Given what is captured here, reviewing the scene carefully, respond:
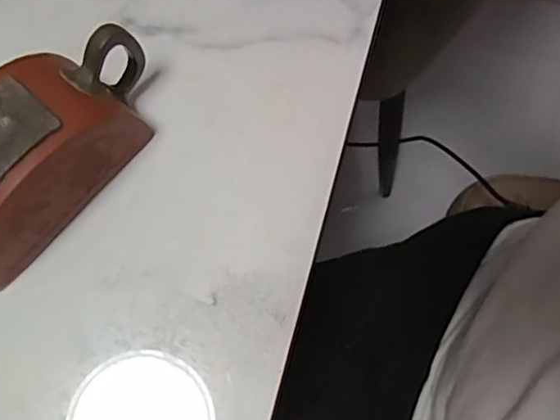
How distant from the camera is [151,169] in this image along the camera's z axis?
36.4 cm

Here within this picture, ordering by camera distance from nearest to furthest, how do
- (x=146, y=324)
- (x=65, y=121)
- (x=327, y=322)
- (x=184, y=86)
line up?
(x=65, y=121) → (x=146, y=324) → (x=184, y=86) → (x=327, y=322)

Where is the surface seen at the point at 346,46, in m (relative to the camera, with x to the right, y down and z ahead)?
(0.044, -0.111, 0.394)

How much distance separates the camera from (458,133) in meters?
1.182

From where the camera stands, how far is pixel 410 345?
0.581 metres

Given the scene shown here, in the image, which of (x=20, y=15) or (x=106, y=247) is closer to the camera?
(x=106, y=247)

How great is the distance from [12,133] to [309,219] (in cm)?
17.7

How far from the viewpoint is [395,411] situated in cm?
55.8

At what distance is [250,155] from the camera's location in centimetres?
37.1

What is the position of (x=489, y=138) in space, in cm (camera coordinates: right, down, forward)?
(40.6, -14.1, 117.0)

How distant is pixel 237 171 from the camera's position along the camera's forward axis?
368 millimetres

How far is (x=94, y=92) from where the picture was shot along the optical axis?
31.4cm

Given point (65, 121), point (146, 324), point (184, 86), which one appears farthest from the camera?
point (184, 86)

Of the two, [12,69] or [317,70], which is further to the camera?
[317,70]

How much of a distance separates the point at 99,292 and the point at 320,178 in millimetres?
152

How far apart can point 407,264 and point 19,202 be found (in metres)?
0.410

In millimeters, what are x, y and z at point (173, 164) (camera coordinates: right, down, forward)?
(-68, -29, 365)

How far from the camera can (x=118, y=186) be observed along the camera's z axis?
0.359 metres

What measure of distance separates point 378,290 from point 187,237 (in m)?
0.293

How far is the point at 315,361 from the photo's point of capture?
0.563m

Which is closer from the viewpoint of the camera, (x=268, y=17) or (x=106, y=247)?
(x=106, y=247)

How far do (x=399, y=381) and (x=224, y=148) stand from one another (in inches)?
12.52

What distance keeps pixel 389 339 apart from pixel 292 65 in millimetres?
308
